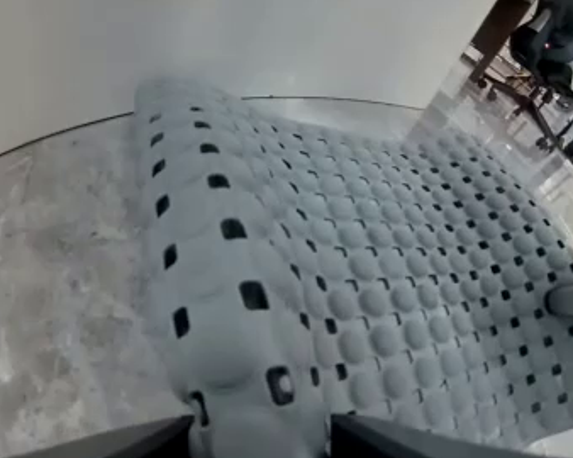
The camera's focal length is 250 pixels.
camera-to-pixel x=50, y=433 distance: 0.070 m.
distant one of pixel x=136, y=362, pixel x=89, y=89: Pixel x=89, y=89.
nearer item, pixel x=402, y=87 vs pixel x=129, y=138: Pixel x=129, y=138.
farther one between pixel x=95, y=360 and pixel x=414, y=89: Pixel x=414, y=89.
